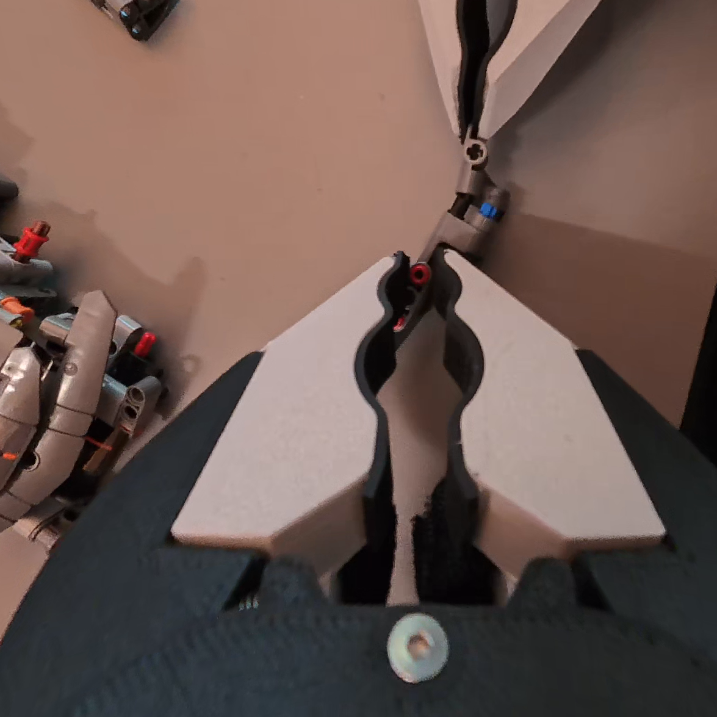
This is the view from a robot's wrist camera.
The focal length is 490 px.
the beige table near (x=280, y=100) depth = 6.8 in
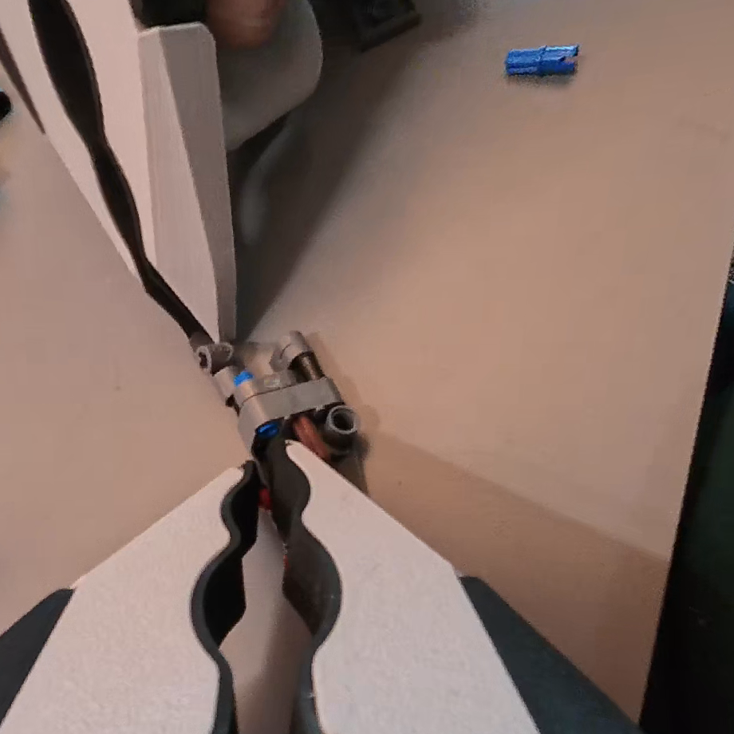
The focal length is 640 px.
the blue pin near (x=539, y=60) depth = 7.1 in
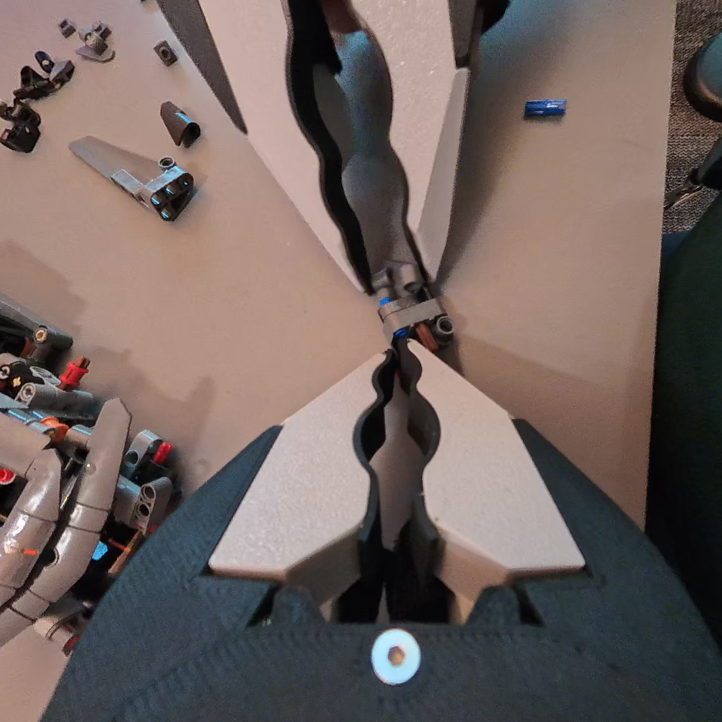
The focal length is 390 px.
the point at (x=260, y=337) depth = 6.9 in
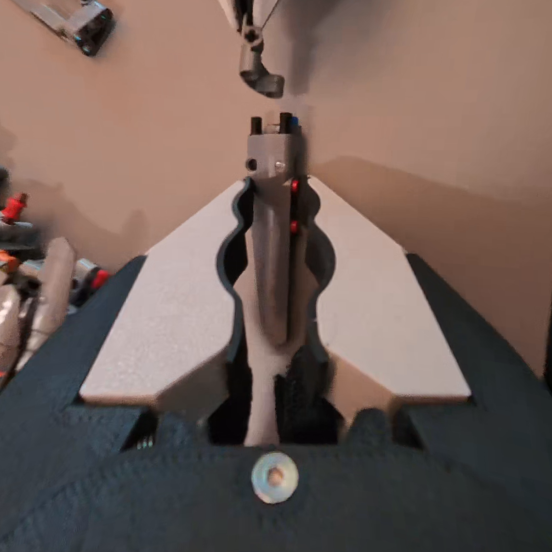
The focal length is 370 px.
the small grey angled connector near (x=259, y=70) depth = 4.8 in
